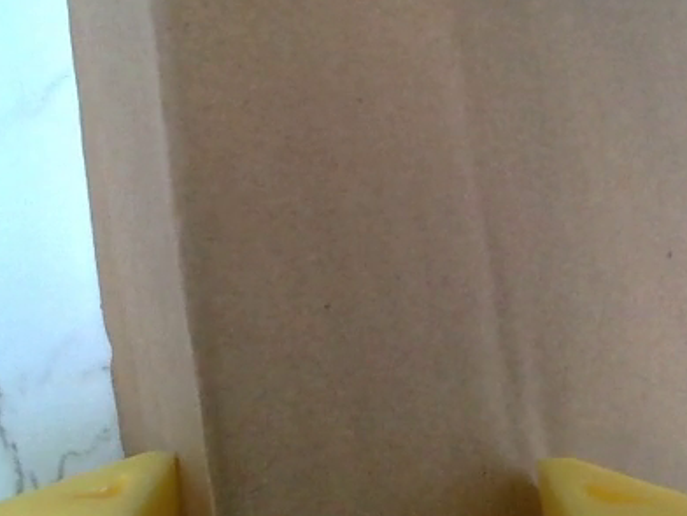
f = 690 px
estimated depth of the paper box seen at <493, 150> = 10 cm
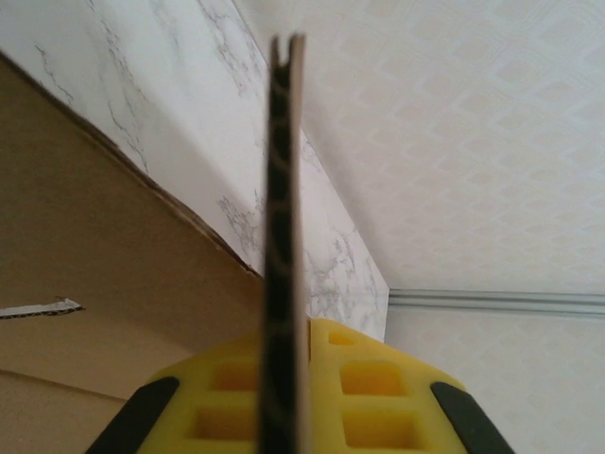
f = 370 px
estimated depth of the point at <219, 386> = 7 cm
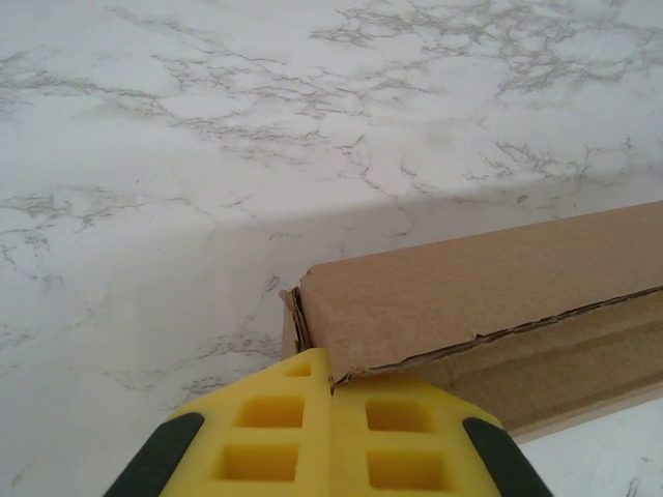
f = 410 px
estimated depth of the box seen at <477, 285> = 10 cm
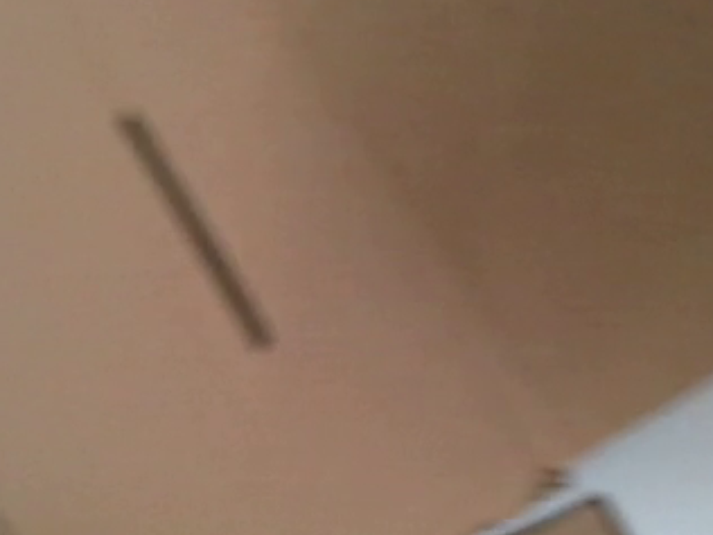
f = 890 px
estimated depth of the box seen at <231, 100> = 17 cm
